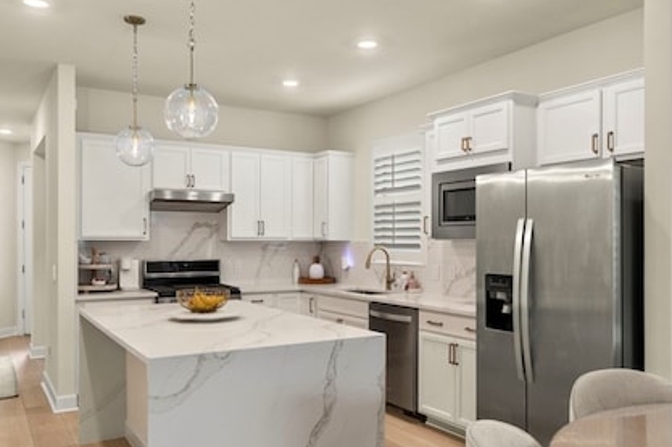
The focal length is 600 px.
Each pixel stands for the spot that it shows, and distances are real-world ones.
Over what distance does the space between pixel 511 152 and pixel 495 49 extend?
89cm

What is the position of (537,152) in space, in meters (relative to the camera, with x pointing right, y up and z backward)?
(1.31, 0.46, -3.91)

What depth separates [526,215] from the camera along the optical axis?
10.9ft

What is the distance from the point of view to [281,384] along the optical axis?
8.28 feet

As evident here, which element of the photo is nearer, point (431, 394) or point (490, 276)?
point (490, 276)

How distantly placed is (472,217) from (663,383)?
216 cm

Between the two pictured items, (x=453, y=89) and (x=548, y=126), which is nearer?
(x=548, y=126)

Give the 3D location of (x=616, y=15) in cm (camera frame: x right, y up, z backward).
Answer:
(168, 124, -363)

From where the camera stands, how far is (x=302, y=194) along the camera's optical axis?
6.11 meters

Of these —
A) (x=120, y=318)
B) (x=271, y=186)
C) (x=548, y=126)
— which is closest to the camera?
(x=120, y=318)

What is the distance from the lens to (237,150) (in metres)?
5.76

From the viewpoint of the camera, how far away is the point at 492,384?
348 cm

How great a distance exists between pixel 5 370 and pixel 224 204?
9.38 feet

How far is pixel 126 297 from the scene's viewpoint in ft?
16.0

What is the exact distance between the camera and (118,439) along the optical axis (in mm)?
3967

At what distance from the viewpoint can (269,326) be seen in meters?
2.97

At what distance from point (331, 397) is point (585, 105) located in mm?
2275

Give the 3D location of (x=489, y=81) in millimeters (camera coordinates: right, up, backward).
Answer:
(1153, 1063, -4566)

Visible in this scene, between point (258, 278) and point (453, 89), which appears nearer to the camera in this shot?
point (453, 89)

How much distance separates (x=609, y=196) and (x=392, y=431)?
2.22 m

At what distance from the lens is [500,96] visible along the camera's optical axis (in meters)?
3.89

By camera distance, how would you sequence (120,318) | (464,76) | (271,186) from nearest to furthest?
(120,318) → (464,76) → (271,186)

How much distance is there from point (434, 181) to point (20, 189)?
6.28 metres
